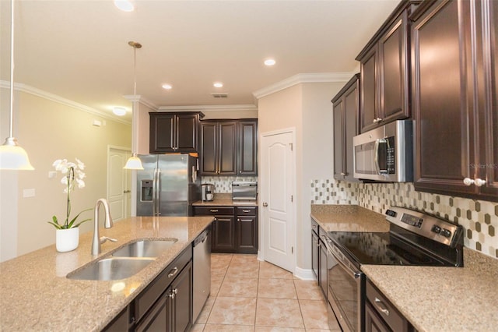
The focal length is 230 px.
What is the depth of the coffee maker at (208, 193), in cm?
446.1
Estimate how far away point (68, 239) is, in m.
1.558
